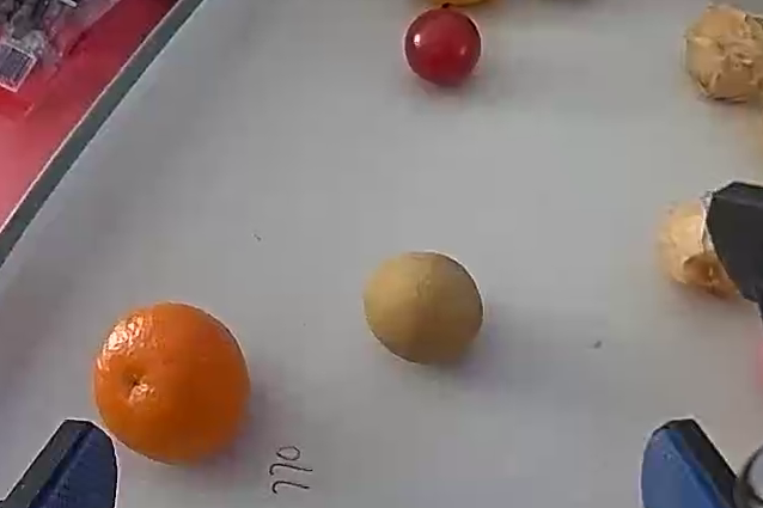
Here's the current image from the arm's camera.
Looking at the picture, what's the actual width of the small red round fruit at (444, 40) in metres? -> It's about 0.023 meters across.
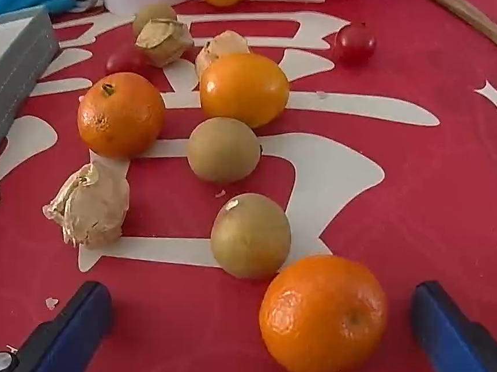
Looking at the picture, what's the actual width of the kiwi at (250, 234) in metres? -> It's about 0.025 meters across.
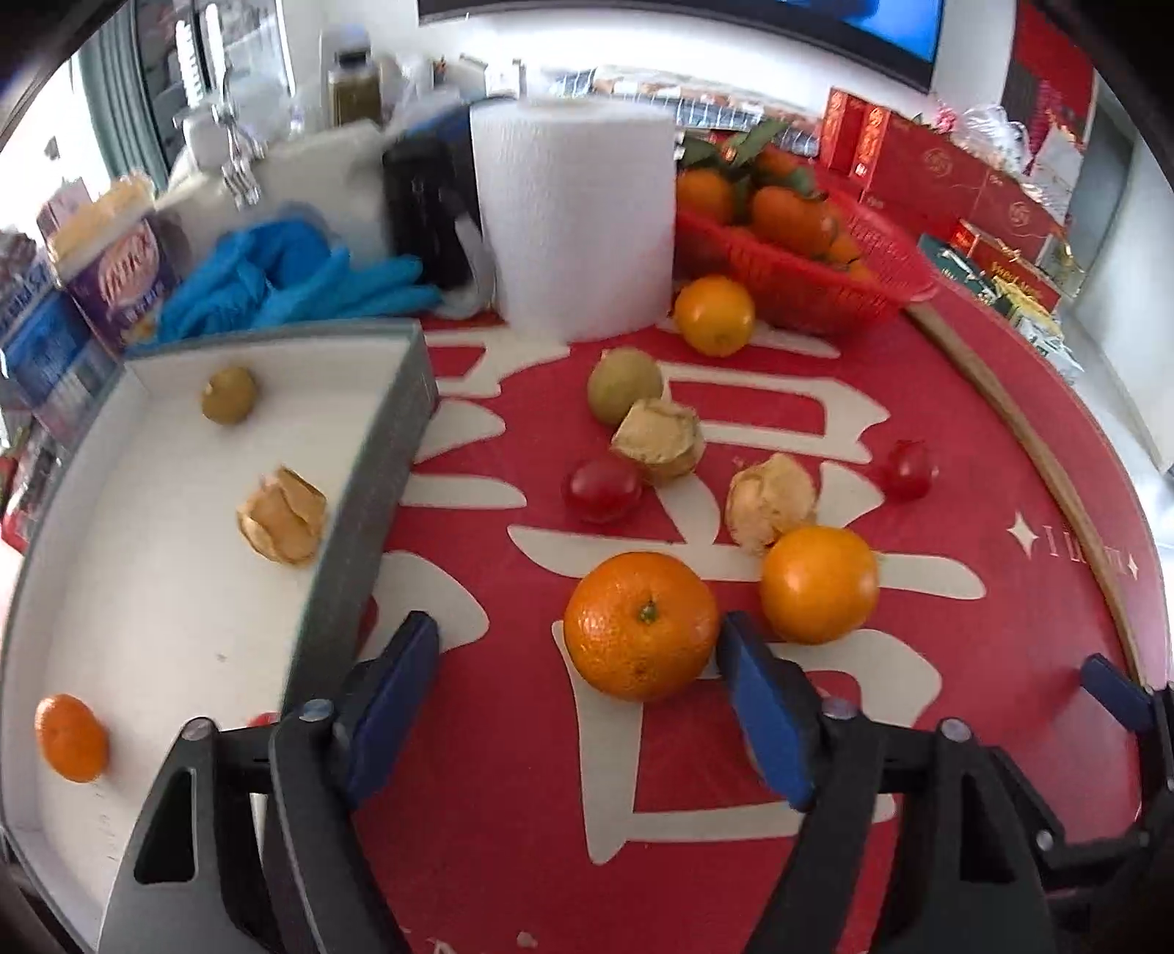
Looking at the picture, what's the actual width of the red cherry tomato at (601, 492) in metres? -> It's about 0.024 meters across.
